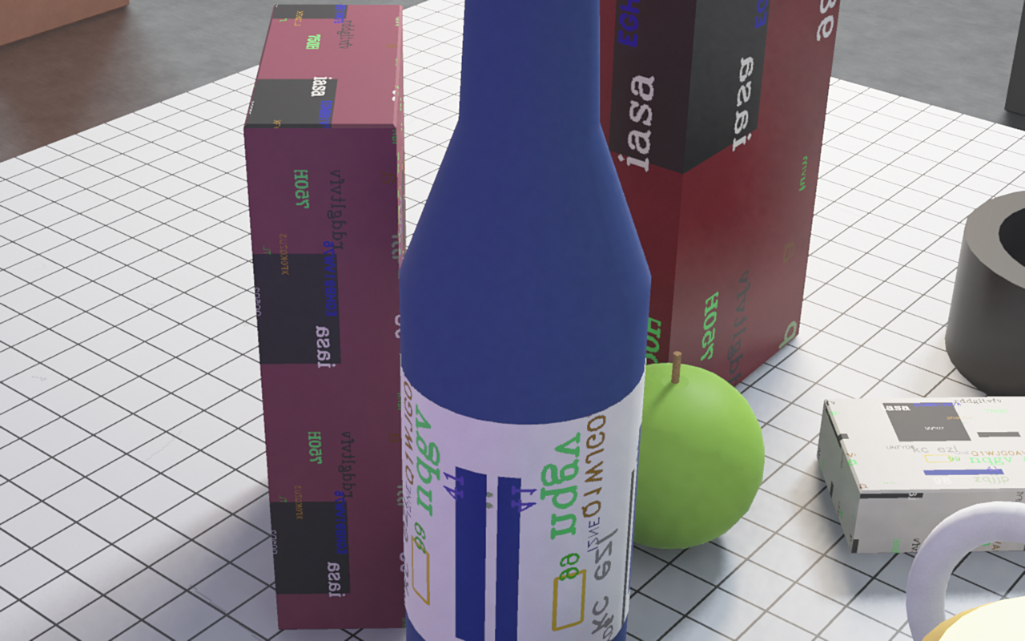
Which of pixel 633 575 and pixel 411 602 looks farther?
pixel 633 575

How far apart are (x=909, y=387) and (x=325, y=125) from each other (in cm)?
29.0

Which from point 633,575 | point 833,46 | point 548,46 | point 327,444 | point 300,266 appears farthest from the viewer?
point 833,46

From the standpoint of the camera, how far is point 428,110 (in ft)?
2.696

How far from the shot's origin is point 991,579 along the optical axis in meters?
0.509

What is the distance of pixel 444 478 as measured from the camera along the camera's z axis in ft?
1.276

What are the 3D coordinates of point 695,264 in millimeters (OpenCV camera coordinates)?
(61, -19, 542)

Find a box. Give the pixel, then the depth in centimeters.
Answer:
[331,308], 42.8 centimeters

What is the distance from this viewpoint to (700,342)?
565 mm

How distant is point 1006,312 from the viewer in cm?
58.2

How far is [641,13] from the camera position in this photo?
1.640 ft

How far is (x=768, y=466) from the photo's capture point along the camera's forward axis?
1.836 ft

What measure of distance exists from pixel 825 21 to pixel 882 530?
0.177 metres

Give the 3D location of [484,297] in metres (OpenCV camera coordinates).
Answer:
(-0.006, -0.005, 0.362)

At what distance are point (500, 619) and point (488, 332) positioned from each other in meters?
0.082

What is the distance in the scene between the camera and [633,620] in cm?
48.9

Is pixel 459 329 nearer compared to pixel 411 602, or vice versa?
pixel 459 329

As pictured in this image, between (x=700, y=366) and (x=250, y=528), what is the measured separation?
0.542 feet
